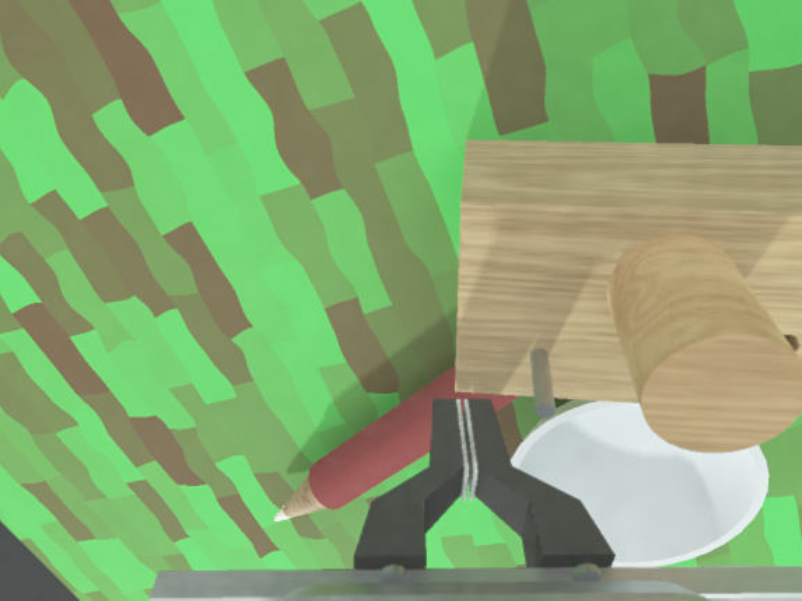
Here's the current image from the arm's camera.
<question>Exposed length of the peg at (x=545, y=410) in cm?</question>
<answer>2 centimeters</answer>
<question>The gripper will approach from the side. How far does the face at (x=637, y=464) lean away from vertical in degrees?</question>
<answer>90 deg</answer>
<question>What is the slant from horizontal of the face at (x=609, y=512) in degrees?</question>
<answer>46 deg</answer>
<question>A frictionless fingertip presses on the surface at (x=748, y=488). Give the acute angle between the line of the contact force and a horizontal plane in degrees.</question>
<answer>26 deg</answer>
